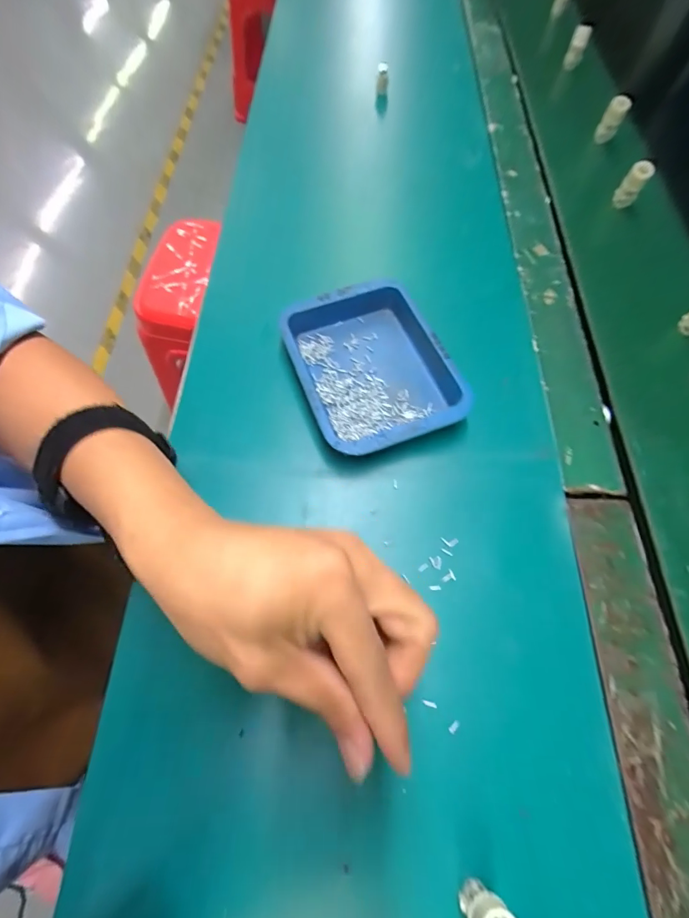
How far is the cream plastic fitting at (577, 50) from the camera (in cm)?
58.2
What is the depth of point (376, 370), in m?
0.329
